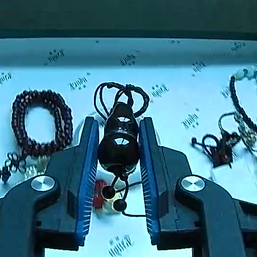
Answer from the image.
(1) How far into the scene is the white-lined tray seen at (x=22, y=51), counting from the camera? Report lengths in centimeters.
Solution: Approximately 27.4 cm.
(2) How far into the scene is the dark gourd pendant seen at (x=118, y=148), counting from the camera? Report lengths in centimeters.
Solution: Approximately 11.6 cm.
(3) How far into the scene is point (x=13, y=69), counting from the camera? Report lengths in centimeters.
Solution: Approximately 27.2 cm.
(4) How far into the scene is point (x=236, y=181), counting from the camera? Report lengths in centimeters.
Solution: Approximately 23.3 cm.
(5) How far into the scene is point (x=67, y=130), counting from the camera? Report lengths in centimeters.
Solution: Approximately 23.0 cm.
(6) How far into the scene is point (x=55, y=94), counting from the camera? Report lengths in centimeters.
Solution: Approximately 24.7 cm.
